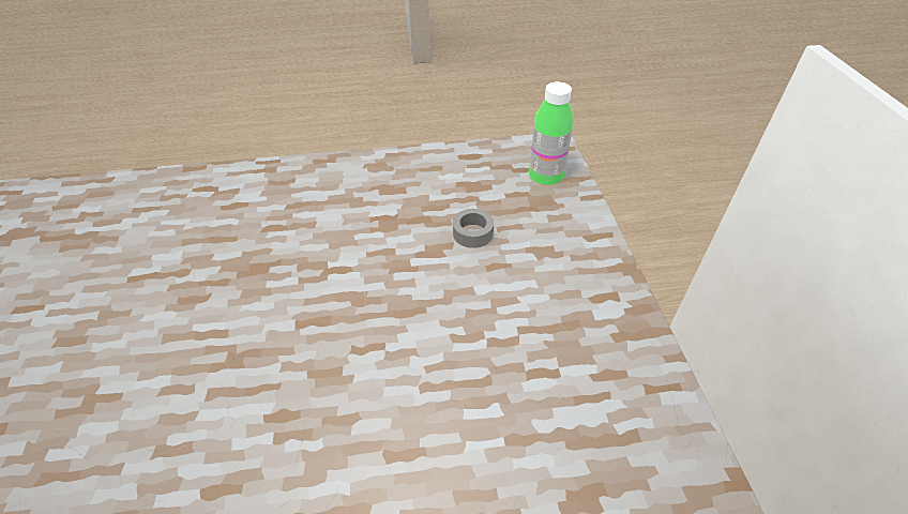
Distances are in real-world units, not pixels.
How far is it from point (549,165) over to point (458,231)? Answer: 16.0cm
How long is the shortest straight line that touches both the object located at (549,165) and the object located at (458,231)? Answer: 10.6cm
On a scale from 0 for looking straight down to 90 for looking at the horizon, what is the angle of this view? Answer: 43 deg
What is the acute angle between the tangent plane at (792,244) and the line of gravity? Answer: 0 deg
